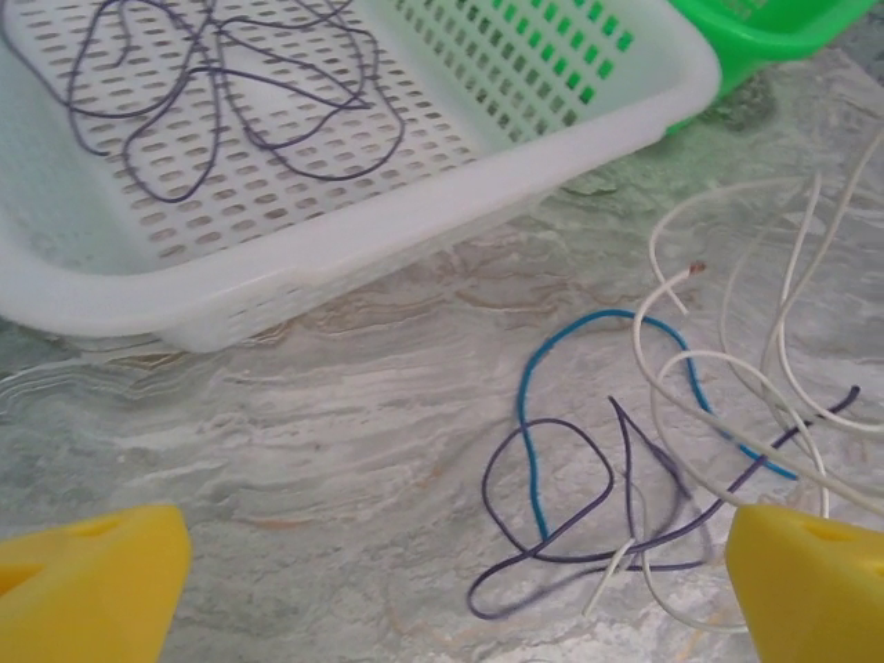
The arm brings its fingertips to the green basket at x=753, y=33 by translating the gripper 0.142 m right, 0.090 m up and 0.226 m forward.
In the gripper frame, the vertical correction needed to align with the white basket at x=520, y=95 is 0.061 m up.
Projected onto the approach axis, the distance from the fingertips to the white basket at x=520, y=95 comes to 0.243 m.
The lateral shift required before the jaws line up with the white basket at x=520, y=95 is 0.034 m right.
